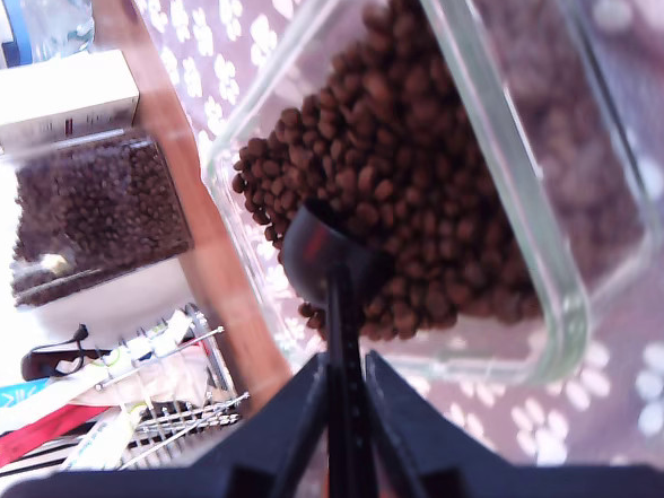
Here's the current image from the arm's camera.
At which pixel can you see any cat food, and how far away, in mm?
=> (x=411, y=160), 170 millimetres
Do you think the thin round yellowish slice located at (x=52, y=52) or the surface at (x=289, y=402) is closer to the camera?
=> Can't see any thin round yellowish slice
